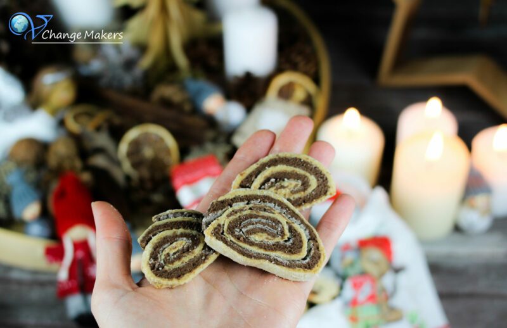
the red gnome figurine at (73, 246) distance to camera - 59.0 centimeters
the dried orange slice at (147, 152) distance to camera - 64.3 centimeters
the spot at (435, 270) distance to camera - 62.8 centimeters
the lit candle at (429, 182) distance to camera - 60.1 centimeters
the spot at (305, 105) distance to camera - 67.9 centimeters
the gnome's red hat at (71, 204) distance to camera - 60.0 centimeters
